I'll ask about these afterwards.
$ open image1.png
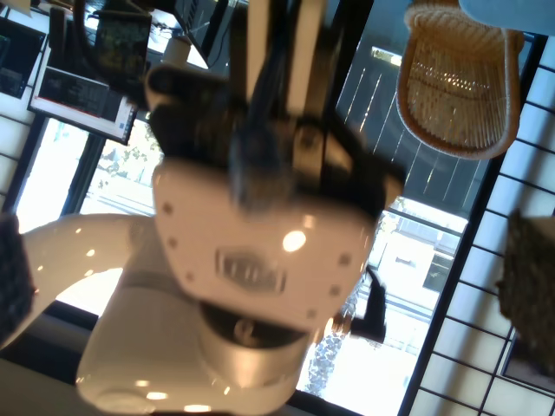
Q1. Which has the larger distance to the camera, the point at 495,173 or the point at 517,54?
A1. the point at 495,173

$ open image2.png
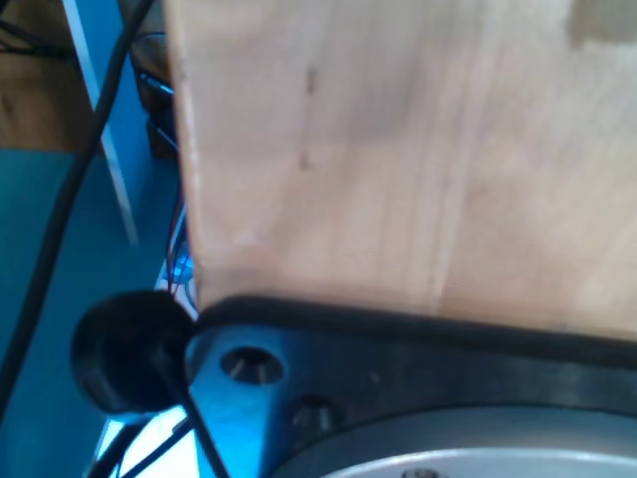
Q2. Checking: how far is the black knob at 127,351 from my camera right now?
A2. 0.16 m

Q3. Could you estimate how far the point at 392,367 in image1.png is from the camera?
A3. 2.86 m

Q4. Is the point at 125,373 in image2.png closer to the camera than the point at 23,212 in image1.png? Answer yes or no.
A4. yes

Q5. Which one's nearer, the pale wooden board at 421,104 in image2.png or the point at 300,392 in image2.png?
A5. the pale wooden board at 421,104 in image2.png

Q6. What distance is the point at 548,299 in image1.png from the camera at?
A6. 0.12 m

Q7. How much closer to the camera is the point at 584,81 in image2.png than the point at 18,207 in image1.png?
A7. 2.29 m

